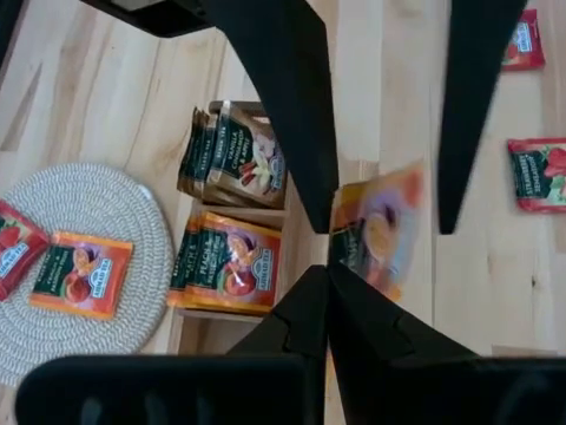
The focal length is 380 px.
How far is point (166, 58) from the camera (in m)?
0.39
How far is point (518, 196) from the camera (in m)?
0.31
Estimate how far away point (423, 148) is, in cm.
33.4
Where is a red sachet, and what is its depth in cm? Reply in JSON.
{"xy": [563, 182], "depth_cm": 30.9}
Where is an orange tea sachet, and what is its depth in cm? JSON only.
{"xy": [83, 272], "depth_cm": 31.9}
